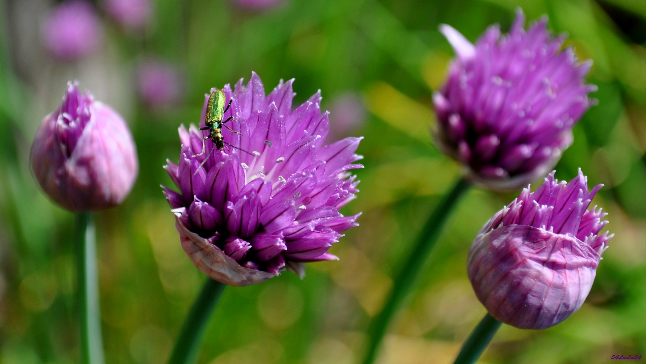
grip width for the purple chive flower at (262, 188)	3.0 centimeters.
width of the papery bud husk at (530, 274)	1.7 centimeters.
